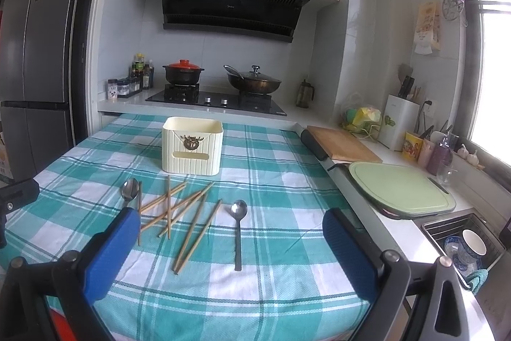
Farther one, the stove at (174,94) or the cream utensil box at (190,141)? the stove
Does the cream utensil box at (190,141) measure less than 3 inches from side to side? no
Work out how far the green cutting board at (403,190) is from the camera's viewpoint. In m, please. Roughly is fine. 0.47 metres
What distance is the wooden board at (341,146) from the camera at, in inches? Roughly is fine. 29 inches
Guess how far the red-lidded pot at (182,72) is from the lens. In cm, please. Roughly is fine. 120 centimetres
